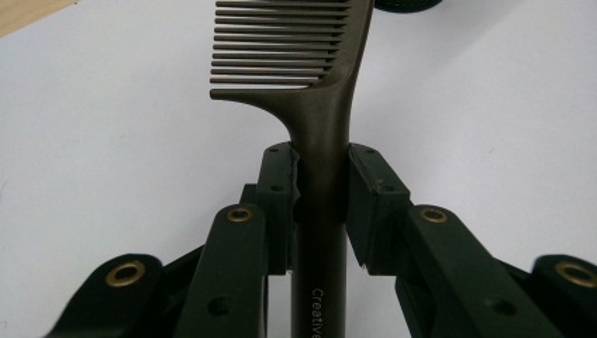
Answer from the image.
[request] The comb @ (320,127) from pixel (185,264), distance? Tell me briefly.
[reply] I'd say 5.2 cm.
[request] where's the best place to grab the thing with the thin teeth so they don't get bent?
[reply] by its handle
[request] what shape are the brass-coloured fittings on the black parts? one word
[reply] round
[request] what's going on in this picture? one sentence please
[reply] a black two-fingered gripper is holding a dark brownish comb by its handle over a white surface, with part of a black object at the top edge.
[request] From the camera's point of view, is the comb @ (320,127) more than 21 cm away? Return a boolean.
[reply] False
